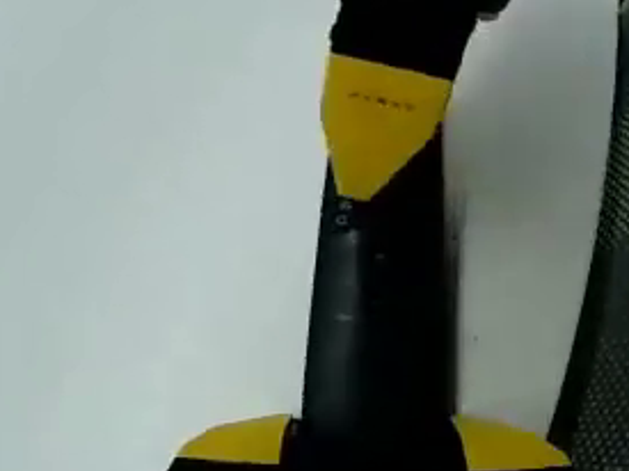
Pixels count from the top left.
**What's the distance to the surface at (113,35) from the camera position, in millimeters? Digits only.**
224

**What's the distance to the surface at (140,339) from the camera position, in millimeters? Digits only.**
150

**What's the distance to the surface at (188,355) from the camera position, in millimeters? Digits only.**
146

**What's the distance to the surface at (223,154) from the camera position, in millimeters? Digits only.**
178

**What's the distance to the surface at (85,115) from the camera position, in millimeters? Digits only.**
199

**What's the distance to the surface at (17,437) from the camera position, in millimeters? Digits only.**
138

